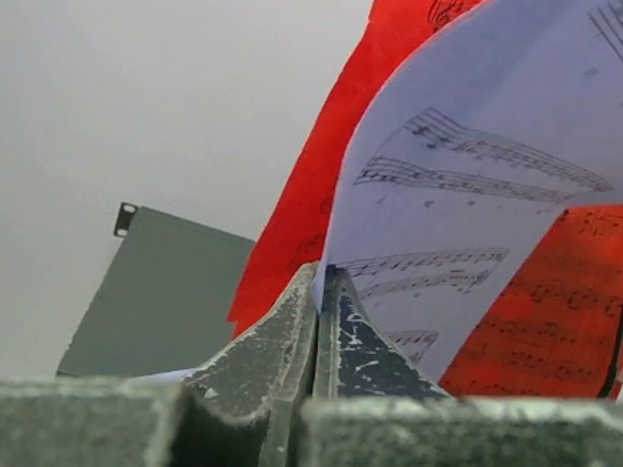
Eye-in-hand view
What's the depth to the spot at pixel <554, 337> (inches)? No need to be exact.
Answer:
12
For this image, determine the depth of the spot at pixel <613, 290>. [inches] No need to be exact.
Answer:
12
From the camera, how far is the spot at pixel <534, 340> (inches)? No need to be exact.
Answer:
12
